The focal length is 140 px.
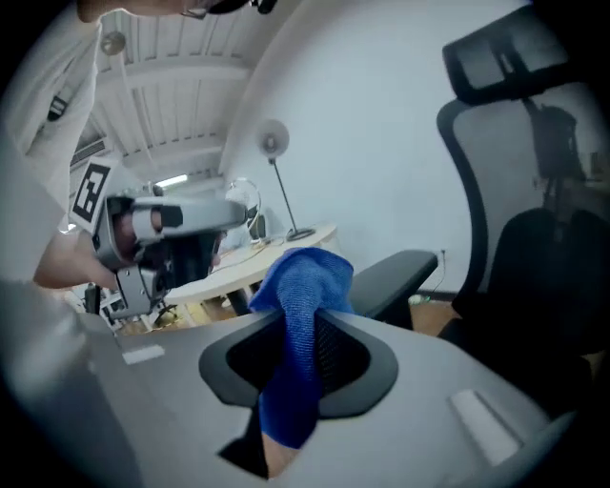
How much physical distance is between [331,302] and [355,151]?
95.2 centimetres

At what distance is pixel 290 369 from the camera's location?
0.09 m

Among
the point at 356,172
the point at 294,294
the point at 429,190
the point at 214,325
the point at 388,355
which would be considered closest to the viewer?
the point at 388,355

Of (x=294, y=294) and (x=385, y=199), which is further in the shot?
(x=385, y=199)

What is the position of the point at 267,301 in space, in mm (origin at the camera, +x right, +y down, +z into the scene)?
(-27, 44, 98)

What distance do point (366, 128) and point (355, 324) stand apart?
98.0 cm

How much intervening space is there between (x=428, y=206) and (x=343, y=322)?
0.84 metres

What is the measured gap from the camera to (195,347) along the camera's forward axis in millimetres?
46

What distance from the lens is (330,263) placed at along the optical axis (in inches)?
4.33

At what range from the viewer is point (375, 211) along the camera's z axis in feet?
2.75

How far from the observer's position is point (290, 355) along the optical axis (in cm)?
8.6

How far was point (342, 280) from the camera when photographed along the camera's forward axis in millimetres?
110

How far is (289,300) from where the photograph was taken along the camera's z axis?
92 mm

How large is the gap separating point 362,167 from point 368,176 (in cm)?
7.0

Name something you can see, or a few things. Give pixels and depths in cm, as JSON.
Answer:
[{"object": "cloth", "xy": [304, 287], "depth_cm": 9.5}]

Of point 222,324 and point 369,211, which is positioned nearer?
point 222,324

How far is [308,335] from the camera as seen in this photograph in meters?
0.09

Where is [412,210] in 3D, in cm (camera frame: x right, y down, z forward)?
(58.6, -16.6, 67.6)
